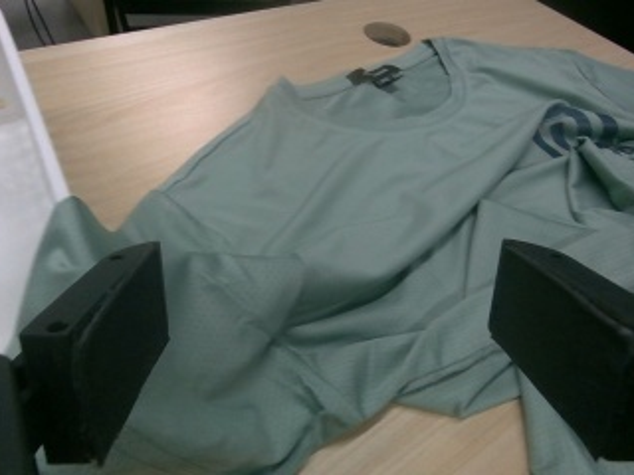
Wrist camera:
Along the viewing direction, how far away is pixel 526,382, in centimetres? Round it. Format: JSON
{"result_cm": 22}
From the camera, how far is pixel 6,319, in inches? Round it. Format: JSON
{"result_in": 8}
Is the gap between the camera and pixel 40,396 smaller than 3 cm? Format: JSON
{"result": false}
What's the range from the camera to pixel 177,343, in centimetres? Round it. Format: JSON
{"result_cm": 16}
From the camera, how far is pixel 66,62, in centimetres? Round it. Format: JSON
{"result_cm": 33}
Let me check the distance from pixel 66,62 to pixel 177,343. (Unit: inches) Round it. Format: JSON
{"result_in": 11}
